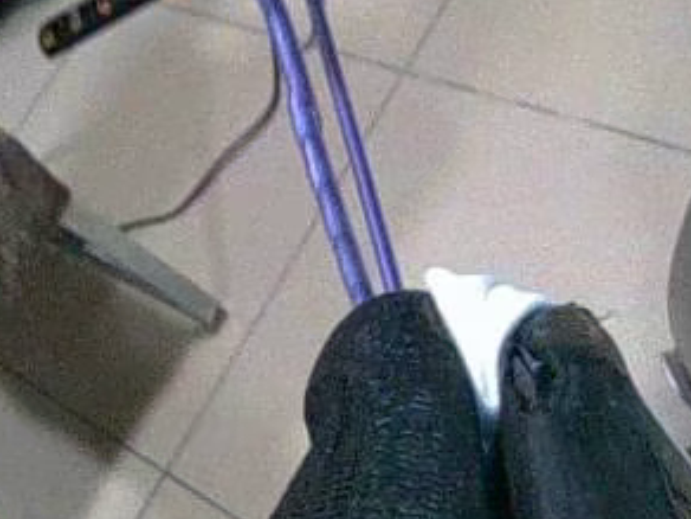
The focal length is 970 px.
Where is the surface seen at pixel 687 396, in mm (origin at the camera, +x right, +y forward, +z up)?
(194, 530, -78)

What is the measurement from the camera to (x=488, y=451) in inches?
2.92

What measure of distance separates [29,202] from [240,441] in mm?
348

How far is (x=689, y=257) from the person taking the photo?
0.440 m

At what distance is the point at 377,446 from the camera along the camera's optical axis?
69 millimetres

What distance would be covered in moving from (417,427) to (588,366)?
0.015 metres

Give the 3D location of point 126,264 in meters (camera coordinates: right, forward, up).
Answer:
(-0.221, 0.990, -0.005)

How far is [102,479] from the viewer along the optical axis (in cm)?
108.4

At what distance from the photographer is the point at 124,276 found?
1.055 metres

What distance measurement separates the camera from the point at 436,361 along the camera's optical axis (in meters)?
0.079

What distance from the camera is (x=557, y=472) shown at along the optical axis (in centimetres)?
6.5

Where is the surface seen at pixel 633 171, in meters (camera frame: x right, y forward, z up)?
(0.308, 1.004, 0.093)

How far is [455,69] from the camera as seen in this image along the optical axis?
3.800ft

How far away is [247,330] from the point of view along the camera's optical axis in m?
1.109
